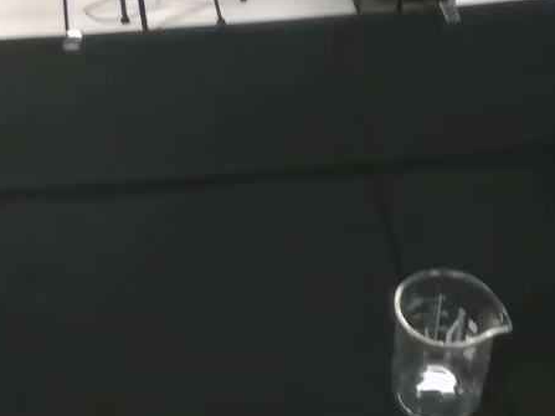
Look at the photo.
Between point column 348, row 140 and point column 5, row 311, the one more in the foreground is point column 5, row 311.
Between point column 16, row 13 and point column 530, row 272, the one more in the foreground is point column 530, row 272.
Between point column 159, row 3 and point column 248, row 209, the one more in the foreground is point column 248, row 209.
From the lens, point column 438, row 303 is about 0.530 m away.
